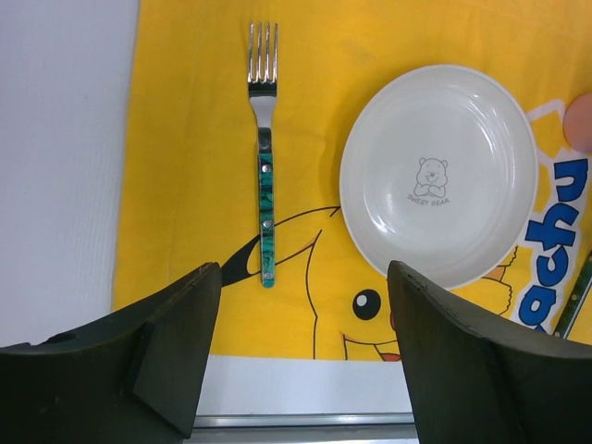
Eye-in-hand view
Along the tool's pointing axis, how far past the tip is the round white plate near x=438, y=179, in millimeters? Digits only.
169
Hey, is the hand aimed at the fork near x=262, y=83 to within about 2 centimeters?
no
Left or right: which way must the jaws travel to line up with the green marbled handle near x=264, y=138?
left
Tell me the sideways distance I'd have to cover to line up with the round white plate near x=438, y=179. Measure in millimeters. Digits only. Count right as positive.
+127
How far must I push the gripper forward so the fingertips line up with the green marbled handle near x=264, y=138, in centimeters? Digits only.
16.2
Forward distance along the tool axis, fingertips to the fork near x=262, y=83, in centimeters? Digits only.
19.3
